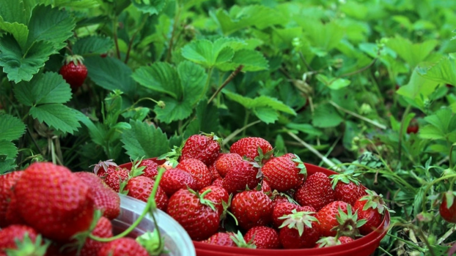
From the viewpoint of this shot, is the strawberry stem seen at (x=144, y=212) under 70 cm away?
yes
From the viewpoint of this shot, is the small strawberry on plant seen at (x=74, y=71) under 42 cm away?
no
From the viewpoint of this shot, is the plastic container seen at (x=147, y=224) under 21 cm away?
no
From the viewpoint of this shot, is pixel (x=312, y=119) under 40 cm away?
no
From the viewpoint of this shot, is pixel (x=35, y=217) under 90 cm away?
yes
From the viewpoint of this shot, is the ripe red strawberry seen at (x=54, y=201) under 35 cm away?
no
